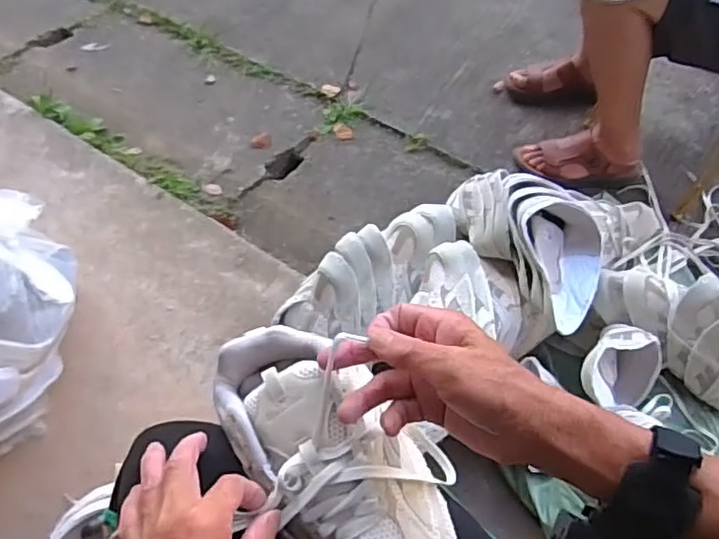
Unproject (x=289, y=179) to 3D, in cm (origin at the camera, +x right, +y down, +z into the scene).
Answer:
(-13.4, -17.4, 117.2)

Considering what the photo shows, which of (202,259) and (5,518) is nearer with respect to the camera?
(5,518)

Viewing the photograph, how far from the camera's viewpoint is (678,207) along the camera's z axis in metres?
0.998

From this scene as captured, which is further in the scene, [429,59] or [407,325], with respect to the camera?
[429,59]

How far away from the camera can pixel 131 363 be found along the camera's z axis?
3.016ft

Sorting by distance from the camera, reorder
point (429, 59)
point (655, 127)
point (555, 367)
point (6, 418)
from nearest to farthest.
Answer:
1. point (6, 418)
2. point (555, 367)
3. point (655, 127)
4. point (429, 59)

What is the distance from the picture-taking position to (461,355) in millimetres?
319

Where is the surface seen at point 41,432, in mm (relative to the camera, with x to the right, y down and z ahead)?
(-446, 229, 873)

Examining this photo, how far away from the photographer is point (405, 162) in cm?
118.1

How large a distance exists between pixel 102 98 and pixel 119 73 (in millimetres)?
103

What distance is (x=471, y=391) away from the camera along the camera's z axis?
1.028ft

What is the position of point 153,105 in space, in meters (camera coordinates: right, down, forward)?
(-0.436, -0.348, 1.301)

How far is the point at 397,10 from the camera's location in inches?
56.96

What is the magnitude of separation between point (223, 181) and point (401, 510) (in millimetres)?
883

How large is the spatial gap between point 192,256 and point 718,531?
0.881 meters

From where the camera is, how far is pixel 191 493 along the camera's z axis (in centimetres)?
35.7

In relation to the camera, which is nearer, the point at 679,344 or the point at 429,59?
the point at 679,344

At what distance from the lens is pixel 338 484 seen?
38.2cm

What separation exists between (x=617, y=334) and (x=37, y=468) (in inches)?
32.02

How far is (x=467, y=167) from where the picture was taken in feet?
3.838

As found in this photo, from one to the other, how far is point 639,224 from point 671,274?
97mm

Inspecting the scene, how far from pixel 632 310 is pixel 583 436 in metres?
0.591

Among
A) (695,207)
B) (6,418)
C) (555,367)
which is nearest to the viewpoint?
(6,418)
